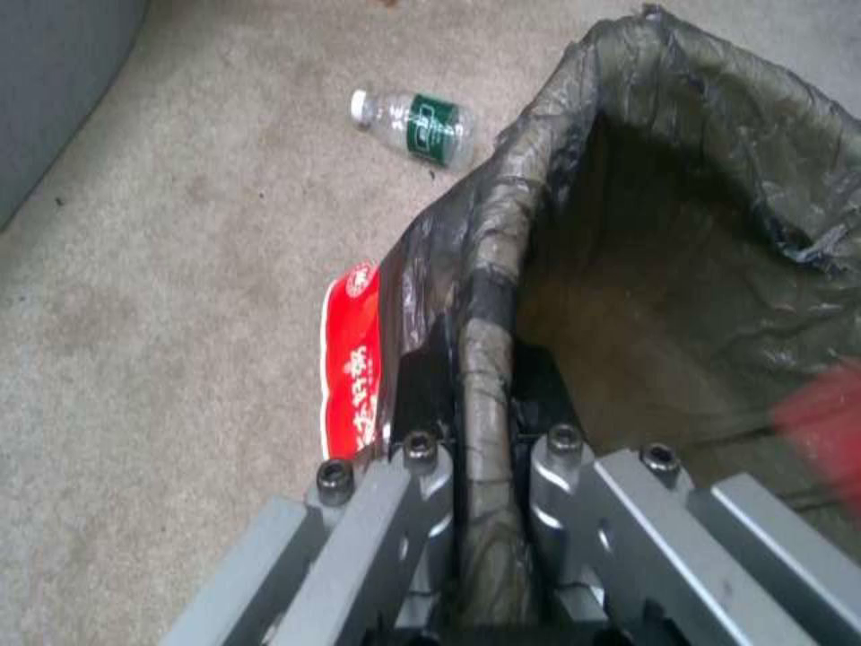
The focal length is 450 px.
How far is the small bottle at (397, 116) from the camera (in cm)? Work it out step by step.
True size ~ 17.3 cm
Opposite edges: (351, 100), (473, 143)
Size in pixels = sqrt((473 - 351)**2 + (143 - 100)**2) = 129 px
Depth = focal length * true size / size in pixels = 450 * 17.3 / 129 = 60.3 cm
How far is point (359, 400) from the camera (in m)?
0.407
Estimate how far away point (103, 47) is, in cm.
61.3
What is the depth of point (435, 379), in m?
0.128
